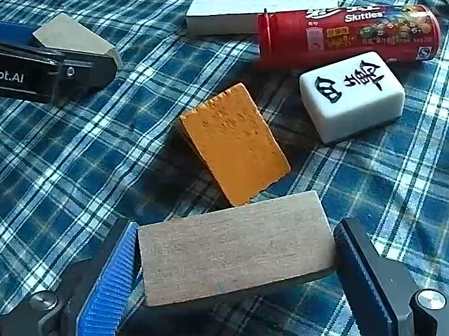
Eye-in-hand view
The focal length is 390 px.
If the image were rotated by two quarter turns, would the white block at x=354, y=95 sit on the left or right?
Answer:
Left.
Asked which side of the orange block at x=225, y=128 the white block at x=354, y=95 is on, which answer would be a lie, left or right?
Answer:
Left.
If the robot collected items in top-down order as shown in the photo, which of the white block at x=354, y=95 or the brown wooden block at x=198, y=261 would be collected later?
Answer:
The brown wooden block.
